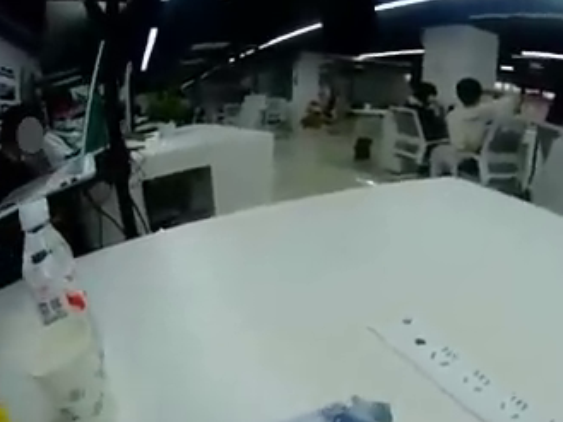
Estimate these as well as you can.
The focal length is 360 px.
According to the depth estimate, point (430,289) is four hundred five millimetres from the camera.
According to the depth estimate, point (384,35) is four thousand five hundred sixty-seven millimetres from the camera.
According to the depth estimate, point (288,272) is four hundred seventy-nine millimetres from the camera.
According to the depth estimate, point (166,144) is two thousand two hundred forty millimetres from the camera.
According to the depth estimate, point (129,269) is five hundred forty-seven millimetres from the camera.
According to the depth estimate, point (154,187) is two thousand one hundred thirteen millimetres from the camera.
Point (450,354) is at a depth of two hundred ninety-two millimetres.
